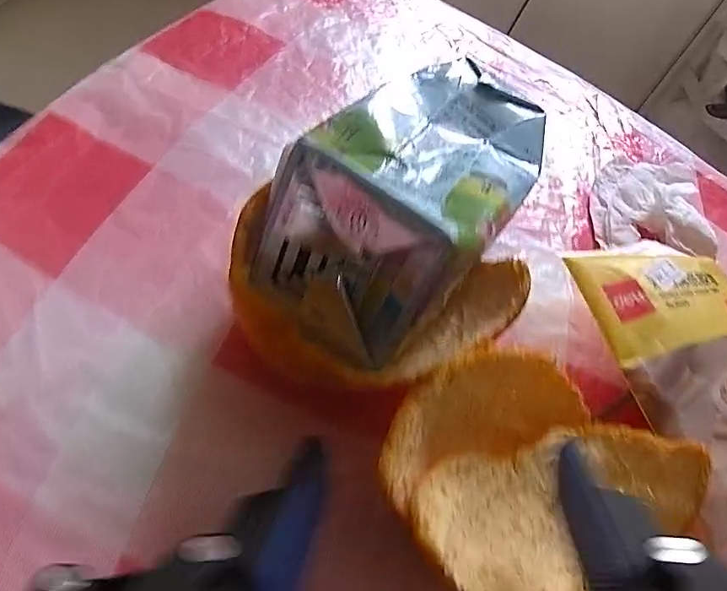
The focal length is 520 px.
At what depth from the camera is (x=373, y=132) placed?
0.479 feet

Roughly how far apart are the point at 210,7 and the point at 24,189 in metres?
0.153

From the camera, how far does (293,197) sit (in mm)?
114

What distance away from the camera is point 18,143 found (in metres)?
0.153

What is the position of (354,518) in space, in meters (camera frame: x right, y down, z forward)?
(-0.003, 0.056, 0.122)

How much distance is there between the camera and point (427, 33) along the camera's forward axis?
0.962ft

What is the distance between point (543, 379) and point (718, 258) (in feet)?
0.718

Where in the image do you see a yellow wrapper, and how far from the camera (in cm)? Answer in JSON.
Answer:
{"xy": [702, 359], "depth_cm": 13.7}

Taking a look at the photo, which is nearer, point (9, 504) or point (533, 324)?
point (9, 504)

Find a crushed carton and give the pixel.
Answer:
(399,190)

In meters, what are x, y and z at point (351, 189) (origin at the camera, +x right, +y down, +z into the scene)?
(-0.003, -0.022, 0.106)

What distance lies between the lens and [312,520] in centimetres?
9.7

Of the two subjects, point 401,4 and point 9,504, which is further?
point 401,4

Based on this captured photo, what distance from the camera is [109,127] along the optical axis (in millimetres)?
170

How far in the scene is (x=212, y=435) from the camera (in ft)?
0.406

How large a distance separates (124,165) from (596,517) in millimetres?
173

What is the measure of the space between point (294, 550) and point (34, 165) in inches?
5.95

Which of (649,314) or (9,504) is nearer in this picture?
(9,504)

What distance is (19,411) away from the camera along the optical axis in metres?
0.108
